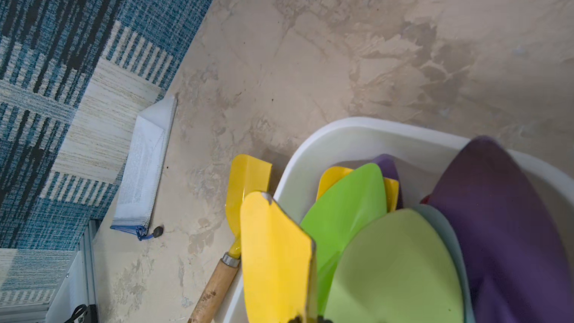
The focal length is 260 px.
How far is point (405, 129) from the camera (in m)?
0.134
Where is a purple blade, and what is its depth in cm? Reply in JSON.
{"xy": [507, 261], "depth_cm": 10.5}
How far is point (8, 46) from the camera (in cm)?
40.6
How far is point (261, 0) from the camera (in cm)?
36.7
